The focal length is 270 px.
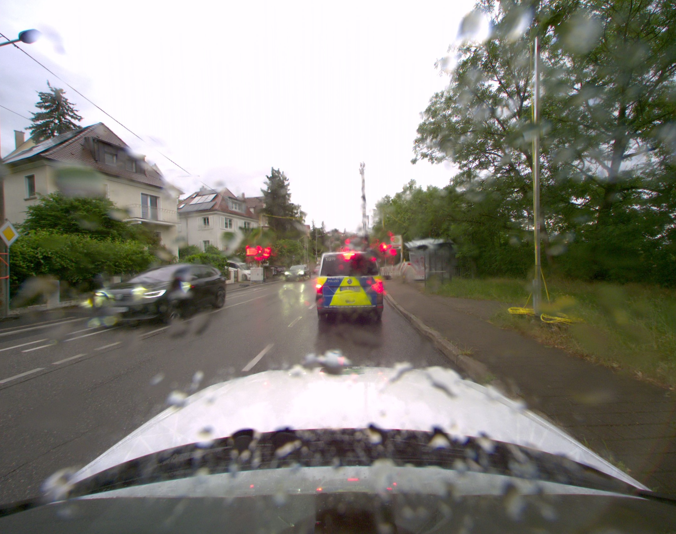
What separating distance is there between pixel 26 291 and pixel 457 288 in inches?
631

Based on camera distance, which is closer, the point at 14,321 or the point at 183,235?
the point at 14,321

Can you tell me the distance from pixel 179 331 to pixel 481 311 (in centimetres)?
810

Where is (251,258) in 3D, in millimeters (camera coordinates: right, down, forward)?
(-11033, -1113, 34280)

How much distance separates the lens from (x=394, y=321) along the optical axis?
730 centimetres

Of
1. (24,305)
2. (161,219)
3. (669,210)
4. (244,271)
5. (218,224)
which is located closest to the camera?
(24,305)

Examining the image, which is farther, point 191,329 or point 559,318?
point 191,329

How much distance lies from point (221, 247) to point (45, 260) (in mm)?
26334

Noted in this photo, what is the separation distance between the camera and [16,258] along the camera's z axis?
27.3 feet

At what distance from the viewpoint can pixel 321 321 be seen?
23.3ft

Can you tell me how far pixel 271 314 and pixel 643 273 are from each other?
14743 mm

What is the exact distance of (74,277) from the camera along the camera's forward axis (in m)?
10.2

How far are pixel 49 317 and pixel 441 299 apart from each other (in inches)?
508

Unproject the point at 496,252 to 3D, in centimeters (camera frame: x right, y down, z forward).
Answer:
(941, -84, 1592)

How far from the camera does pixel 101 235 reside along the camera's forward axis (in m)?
14.1

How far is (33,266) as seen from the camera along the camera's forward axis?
902cm

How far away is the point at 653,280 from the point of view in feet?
34.0

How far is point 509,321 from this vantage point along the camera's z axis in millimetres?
5360

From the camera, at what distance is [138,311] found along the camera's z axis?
7159 millimetres

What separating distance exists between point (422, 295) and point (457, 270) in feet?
39.2

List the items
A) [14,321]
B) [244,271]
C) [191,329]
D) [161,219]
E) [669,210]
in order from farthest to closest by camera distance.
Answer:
[244,271], [161,219], [669,210], [14,321], [191,329]

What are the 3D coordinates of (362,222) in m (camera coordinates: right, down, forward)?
(5.40, -9.48, 58.16)

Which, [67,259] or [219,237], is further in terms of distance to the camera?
[219,237]
